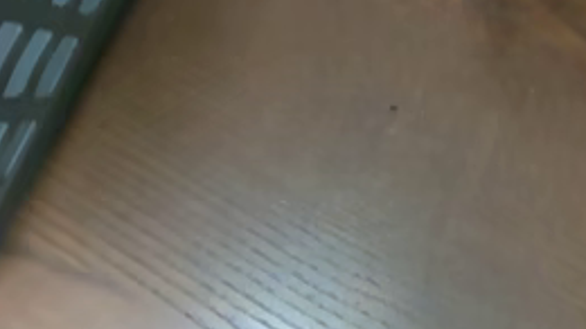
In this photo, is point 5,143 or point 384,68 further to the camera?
point 384,68

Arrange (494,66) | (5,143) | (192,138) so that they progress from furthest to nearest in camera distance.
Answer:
(192,138), (494,66), (5,143)

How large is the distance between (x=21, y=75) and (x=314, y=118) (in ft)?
0.38

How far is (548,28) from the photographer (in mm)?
301

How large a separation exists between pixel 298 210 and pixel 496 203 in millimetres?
86

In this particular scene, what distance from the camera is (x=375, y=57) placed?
31.7 cm

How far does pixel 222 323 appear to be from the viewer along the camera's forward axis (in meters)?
0.33

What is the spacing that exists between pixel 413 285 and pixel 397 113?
0.245 ft

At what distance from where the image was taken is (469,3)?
1.011ft

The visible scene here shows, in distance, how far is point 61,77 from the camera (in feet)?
0.99

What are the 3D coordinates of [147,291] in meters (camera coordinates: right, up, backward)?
(-0.064, -0.057, -0.339)

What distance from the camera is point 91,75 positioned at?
0.34 m

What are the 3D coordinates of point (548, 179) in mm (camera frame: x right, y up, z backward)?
(110, -6, -302)

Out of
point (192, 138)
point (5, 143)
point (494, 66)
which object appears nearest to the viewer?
point (5, 143)

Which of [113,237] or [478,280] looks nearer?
[478,280]

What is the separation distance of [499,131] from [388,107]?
0.160 ft

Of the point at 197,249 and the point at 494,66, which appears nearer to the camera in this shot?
the point at 494,66

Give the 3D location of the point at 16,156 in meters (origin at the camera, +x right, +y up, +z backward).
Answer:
(-0.105, 0.003, -0.300)

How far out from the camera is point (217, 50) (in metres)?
0.33

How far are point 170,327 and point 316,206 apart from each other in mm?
86

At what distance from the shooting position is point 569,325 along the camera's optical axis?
30.1 centimetres

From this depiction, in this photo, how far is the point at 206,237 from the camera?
0.33 meters

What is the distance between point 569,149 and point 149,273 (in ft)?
0.63
